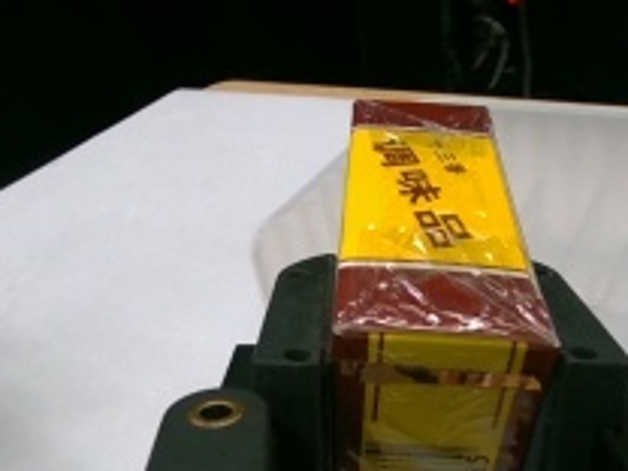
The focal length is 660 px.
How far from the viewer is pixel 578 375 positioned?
2.82 inches

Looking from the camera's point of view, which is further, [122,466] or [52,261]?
[52,261]

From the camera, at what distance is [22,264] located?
444mm

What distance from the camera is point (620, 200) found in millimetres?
267

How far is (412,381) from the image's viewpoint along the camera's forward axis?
7.5 cm

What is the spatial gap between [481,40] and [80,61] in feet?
3.877

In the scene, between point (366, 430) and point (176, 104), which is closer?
point (366, 430)

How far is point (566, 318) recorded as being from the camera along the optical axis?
0.082 meters

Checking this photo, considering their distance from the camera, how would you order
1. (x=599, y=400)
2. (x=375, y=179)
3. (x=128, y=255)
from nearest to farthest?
(x=599, y=400) < (x=375, y=179) < (x=128, y=255)

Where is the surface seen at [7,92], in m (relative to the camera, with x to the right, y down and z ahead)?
(-0.515, -0.240, 1.161)

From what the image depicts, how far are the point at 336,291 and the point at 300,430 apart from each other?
1.7cm

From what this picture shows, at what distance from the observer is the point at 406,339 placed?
0.072 metres

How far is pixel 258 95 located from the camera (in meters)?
0.630

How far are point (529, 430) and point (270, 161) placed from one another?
432mm

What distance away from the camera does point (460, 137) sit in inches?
4.85

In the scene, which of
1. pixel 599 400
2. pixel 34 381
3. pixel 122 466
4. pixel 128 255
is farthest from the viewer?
pixel 128 255

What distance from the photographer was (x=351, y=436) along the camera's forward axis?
3.18 inches

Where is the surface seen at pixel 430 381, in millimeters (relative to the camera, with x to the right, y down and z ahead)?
(14, 17, 75)

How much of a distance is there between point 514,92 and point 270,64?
0.829 meters

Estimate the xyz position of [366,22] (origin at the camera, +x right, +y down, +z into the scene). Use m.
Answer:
(0.126, -0.491, 1.553)

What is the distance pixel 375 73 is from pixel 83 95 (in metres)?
0.687
